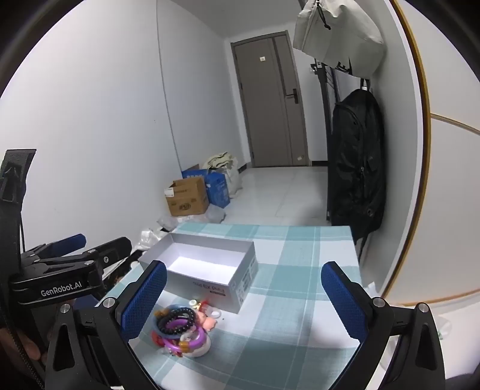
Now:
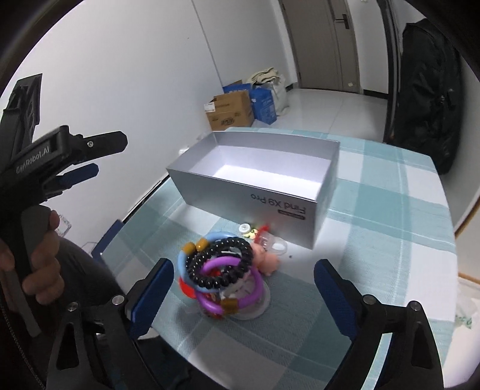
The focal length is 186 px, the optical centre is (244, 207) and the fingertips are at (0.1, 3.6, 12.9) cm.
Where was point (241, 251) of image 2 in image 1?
[189, 315]
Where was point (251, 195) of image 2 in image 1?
[193, 282]
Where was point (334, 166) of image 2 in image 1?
[249, 258]
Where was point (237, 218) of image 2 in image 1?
[187, 296]
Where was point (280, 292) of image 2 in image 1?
[217, 340]
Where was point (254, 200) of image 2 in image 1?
[195, 285]
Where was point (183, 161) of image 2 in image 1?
[149, 255]
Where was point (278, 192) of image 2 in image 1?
[207, 281]
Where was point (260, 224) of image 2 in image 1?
[202, 299]
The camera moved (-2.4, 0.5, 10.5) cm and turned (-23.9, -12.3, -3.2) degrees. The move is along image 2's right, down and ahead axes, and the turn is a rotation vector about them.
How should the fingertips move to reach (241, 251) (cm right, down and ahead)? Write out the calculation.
Match in image 1: (189, 315)
Lens distortion: too large to triangulate
Estimated depth ≈ 13.5 cm
Right of the camera = (x - centre x) * depth / focal length = (241 - 244) * 13.5 / 186 = -0.2 cm
Down from the camera = (y - centre y) * depth / focal length = (251 - 207) * 13.5 / 186 = 3.2 cm
From the fingertips = (right, down, depth) - fingertips = (-0.2, 3.2, 13.5) - (0.1, 3.6, 12.9) = (-0.3, -0.4, 0.6) cm
Between the fingers? maybe
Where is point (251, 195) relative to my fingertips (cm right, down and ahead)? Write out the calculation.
Match in image 1: (193, 282)
Lens distortion: too large to triangulate
Estimated depth ≈ 15.7 cm
Right of the camera = (x - centre x) * depth / focal length = (251 - 244) * 15.7 / 186 = 0.6 cm
Down from the camera = (y - centre y) * depth / focal length = (195 - 207) * 15.7 / 186 = -1.0 cm
From the fingertips = (right, down, depth) - fingertips = (0.6, -1.0, 15.7) - (0.1, 3.6, 12.9) = (0.5, -4.6, 2.8) cm
Between the fingers? no
